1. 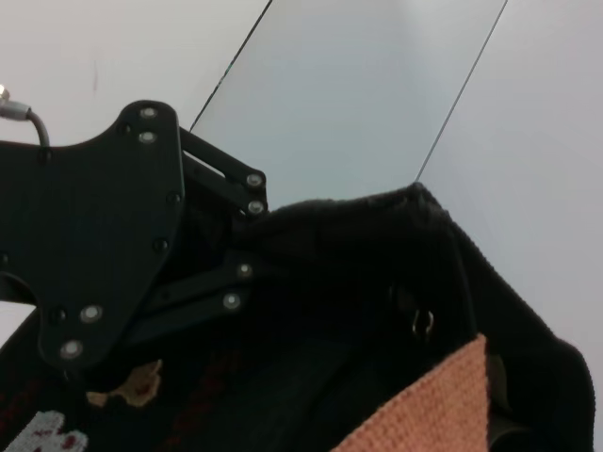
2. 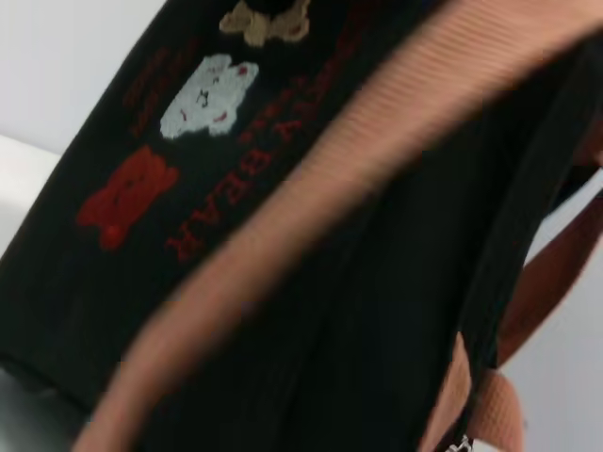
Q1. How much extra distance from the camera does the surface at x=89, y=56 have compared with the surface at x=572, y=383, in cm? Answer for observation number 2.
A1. 15.5 cm.

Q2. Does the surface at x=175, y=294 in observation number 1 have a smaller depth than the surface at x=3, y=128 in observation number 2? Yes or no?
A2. Yes.

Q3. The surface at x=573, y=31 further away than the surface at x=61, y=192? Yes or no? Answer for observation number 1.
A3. Yes.

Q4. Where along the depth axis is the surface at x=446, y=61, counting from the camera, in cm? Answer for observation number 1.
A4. 66.3 cm.

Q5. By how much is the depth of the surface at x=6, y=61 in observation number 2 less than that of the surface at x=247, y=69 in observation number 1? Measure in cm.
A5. 15.2 cm.

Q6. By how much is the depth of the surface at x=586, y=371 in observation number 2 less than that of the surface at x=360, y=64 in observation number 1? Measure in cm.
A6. 19.8 cm.

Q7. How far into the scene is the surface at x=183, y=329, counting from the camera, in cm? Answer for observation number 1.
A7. 13.4 cm.

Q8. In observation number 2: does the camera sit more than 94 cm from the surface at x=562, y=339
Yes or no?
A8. No.

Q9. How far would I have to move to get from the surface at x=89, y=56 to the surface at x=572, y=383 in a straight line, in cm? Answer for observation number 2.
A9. 62.6 cm.

